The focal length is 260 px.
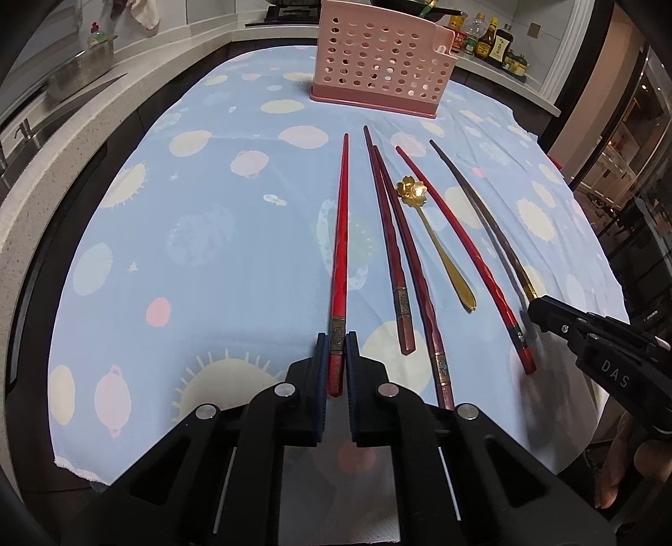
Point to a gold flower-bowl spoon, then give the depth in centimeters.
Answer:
(441, 248), 18.1 centimeters

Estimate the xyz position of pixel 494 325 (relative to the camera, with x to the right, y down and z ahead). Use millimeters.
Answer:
(110, 37, 154)

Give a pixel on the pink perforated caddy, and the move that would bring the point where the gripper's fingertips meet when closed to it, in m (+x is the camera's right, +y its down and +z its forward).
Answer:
[382, 58], offset (0.056, -0.298, 0.103)

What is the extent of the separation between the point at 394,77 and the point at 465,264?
10.16 inches

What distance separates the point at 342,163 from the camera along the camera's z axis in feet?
0.706

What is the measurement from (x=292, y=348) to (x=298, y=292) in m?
0.033

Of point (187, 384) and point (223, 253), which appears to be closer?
point (187, 384)

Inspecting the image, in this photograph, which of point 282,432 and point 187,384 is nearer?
point 282,432

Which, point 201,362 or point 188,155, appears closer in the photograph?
point 201,362

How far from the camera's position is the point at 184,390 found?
0.364 feet

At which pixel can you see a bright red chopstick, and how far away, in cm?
[339,251], 16.5 cm

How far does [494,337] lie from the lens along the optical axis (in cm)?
14.9

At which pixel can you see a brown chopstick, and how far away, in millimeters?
[482, 209], 214 millimeters

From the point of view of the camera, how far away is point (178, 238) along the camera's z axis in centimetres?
15.8

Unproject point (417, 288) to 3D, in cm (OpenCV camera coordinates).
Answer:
(5.1, 1.0, 16.0)

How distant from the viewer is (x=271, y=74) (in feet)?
1.088

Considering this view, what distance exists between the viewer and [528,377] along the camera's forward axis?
135mm

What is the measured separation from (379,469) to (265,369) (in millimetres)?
81

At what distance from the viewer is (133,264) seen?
0.143m

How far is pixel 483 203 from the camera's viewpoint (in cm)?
22.0

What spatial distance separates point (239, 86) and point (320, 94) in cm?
13.6
